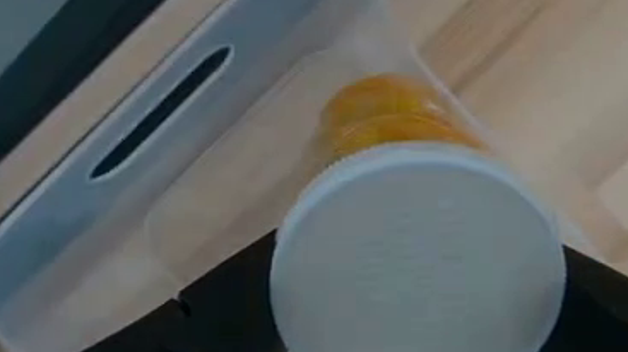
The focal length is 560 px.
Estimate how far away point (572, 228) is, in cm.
22.1
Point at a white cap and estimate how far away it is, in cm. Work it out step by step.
Location: (418, 260)
Edge pixels: (271, 276), (563, 276)
Size in pixels = 563 - 271 = 292 px
True size: about 4.0 cm
Distance from the camera = focal length * true size / size in pixels = 560 * 4.0 / 292 = 7.7 cm
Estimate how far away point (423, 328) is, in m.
0.08
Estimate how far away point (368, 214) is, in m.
0.07
